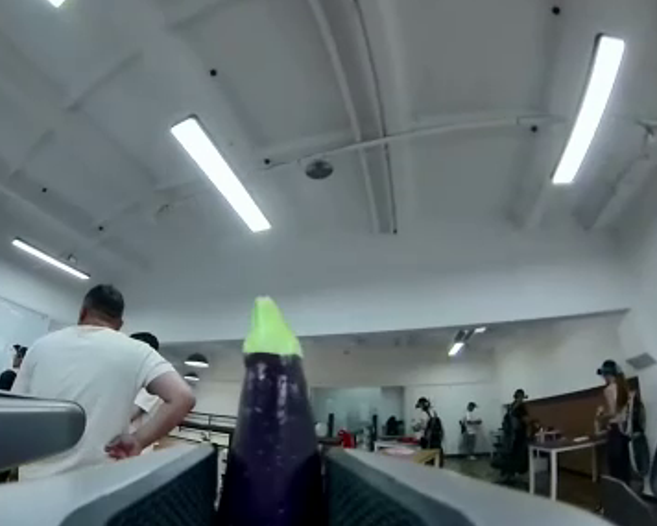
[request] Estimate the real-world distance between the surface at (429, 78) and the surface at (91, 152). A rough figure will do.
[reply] Looks like 3.57 m.
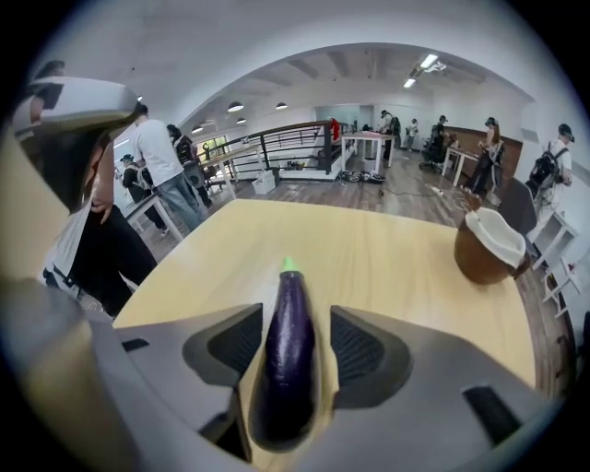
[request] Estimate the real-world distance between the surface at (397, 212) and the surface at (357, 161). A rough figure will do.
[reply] Looks like 2.63 m.
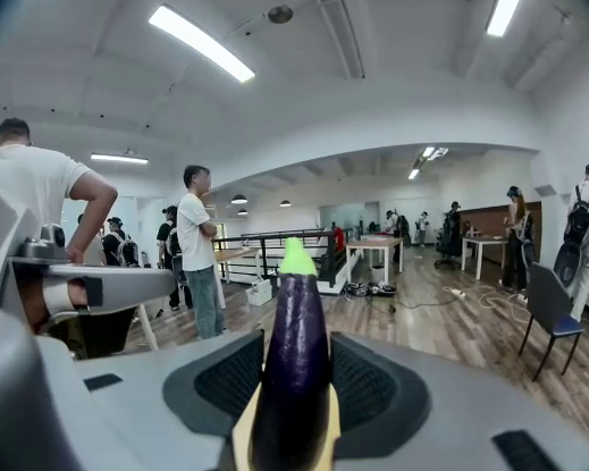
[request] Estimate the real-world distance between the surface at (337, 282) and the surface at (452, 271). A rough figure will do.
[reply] Looks like 2.75 m.
